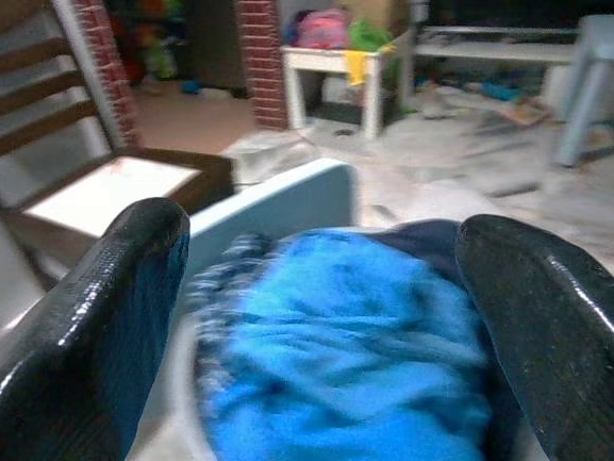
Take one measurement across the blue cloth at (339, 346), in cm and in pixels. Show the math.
True size ≈ 21.0 cm
Endpoints: (228, 346), (481, 346)
Apparent size = 481 − 228 = 253 px
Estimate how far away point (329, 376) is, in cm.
30.0
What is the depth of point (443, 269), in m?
0.430
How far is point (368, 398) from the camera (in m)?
0.286
